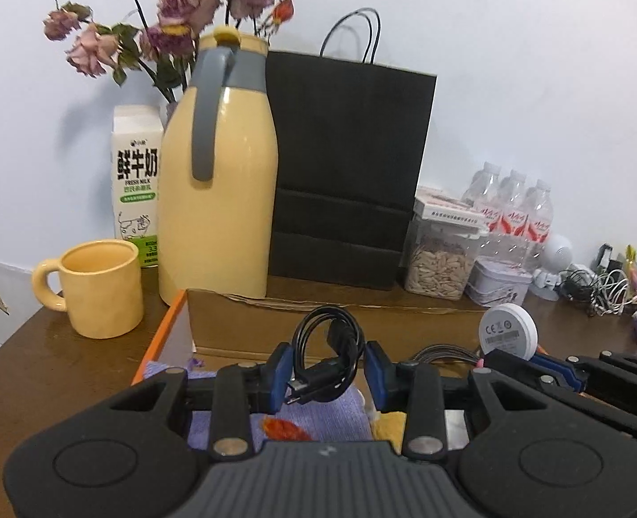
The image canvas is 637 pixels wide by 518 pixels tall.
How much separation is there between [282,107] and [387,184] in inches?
7.13

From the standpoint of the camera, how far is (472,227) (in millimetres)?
428

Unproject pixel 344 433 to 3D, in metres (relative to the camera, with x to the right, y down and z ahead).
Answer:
(0.015, 0.105, 0.181)

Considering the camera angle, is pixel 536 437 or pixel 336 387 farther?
pixel 336 387

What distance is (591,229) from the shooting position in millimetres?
581

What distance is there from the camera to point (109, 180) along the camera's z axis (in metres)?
0.555

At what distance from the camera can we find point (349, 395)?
21.0cm

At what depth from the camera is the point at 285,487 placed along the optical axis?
0.047 m

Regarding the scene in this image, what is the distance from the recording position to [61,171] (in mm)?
543

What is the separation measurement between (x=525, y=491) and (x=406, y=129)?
0.444m

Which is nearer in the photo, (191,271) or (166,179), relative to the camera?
(166,179)

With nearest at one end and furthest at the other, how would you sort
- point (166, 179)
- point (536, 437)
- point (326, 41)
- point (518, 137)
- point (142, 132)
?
point (536, 437) < point (166, 179) < point (142, 132) < point (326, 41) < point (518, 137)

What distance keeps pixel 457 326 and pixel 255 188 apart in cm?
25.4

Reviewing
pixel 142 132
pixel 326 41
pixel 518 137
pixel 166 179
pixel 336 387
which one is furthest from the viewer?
pixel 518 137

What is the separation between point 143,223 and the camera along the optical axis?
0.418 m

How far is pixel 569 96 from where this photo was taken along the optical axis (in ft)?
1.555

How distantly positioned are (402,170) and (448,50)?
267 millimetres

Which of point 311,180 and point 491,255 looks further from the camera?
point 491,255

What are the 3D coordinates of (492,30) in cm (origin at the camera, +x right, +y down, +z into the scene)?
(31.4, -42.4, 44.1)

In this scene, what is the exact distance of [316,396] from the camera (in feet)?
0.450

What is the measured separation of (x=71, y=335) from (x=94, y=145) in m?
0.438

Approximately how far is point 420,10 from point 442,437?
62.1cm

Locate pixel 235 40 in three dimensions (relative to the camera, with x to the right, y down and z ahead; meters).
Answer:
(-0.084, -0.217, 0.272)
